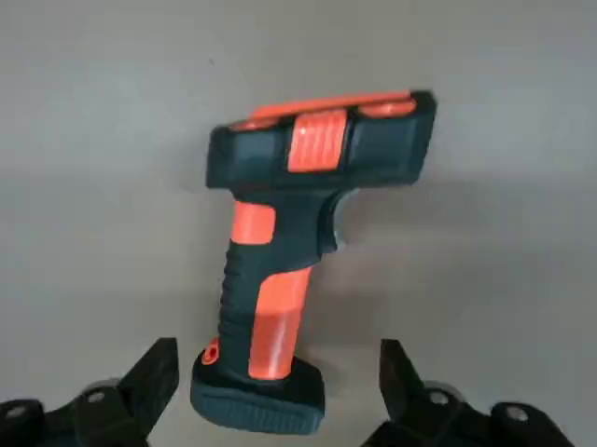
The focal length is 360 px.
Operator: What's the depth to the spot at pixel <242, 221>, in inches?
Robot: Looks like 6.6 inches.
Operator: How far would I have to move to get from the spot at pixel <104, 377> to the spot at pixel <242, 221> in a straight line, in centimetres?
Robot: Straight line: 15.5 centimetres.
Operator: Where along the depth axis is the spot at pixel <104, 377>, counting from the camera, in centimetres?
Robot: 23.1 centimetres, roughly.
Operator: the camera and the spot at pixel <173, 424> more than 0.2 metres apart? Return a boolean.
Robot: true
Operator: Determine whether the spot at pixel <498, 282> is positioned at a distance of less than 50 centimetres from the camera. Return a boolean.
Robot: true
